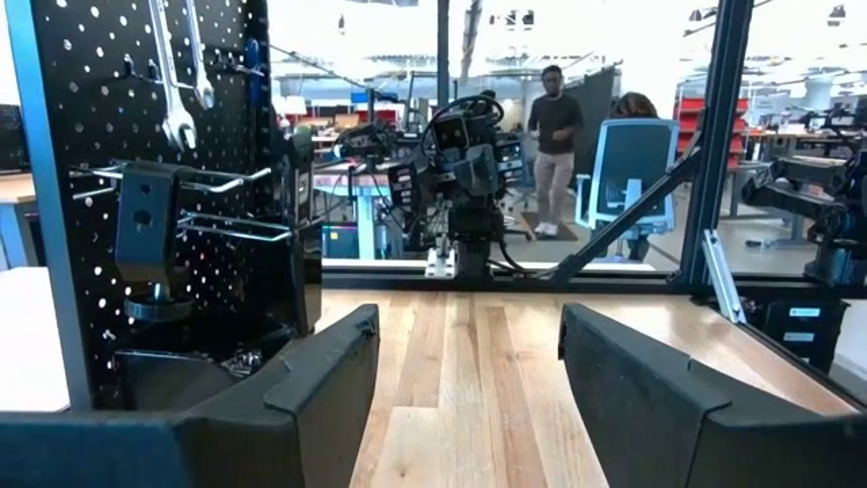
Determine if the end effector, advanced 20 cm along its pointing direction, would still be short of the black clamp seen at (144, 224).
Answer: No.
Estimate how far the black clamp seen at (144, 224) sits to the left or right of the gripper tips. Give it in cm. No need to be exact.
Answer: Left: 17 cm.
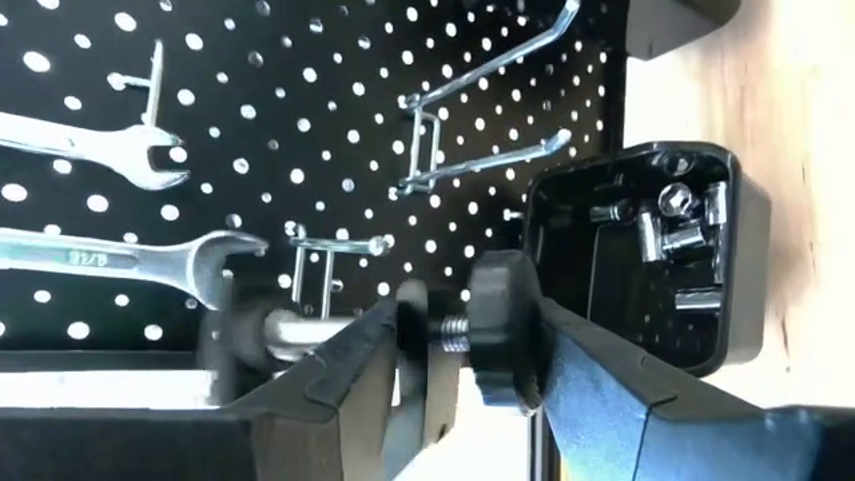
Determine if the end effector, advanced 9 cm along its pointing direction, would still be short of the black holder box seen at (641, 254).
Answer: Yes.
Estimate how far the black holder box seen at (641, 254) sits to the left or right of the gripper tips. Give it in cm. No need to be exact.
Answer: Right: 10 cm.
